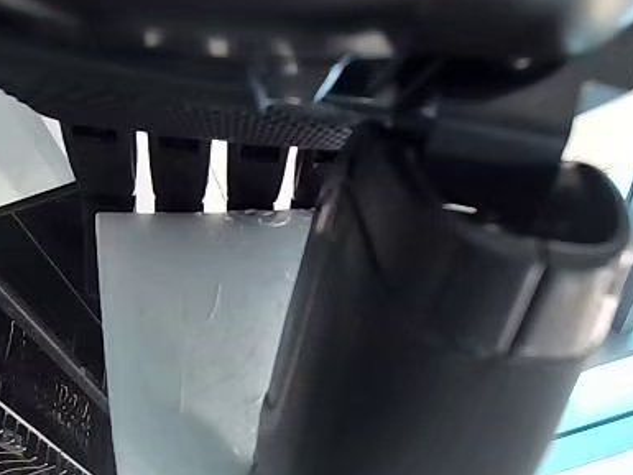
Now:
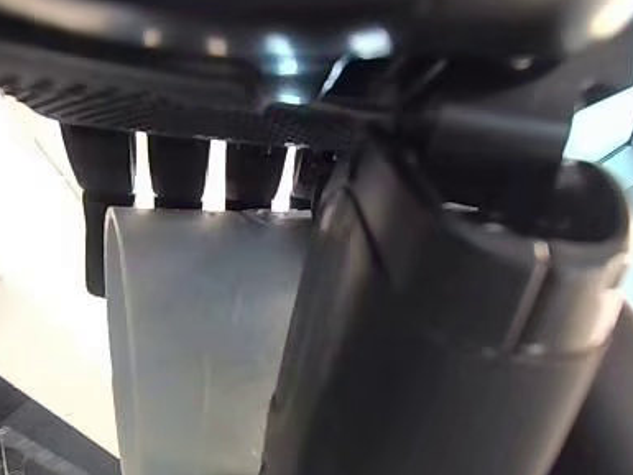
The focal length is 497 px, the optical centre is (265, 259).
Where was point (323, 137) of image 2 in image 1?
on the gripper
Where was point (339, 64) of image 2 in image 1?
on the gripper
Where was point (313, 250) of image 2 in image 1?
on the gripper
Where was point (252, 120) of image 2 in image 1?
on the gripper
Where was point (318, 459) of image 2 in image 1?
on the gripper
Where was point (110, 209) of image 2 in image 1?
on the gripper
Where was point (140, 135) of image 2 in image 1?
on the gripper
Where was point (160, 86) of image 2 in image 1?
on the gripper
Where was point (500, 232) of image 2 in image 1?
on the gripper
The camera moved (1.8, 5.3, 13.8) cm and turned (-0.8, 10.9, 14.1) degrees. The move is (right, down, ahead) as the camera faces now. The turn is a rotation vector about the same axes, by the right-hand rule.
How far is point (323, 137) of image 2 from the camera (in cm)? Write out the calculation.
In image 1: it moves with the camera, so can't triangulate
Depth: about 7.5 cm
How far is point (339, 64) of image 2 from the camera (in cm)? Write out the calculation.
In image 1: it moves with the camera, so can't triangulate
Depth: about 5.5 cm
